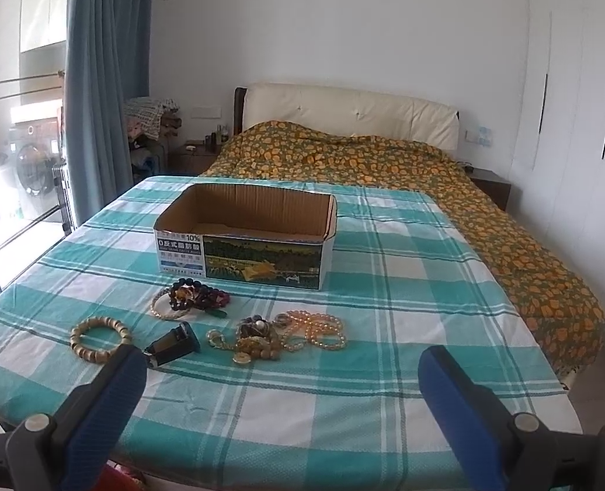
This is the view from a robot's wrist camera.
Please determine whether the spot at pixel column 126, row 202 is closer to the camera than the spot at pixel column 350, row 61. yep
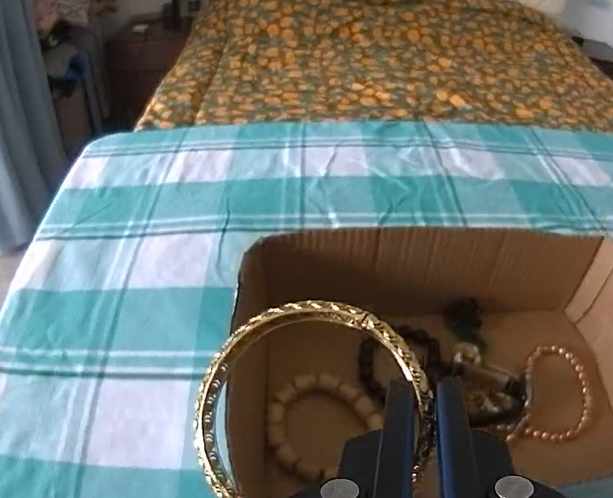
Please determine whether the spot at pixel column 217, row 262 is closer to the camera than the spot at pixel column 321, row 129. yep
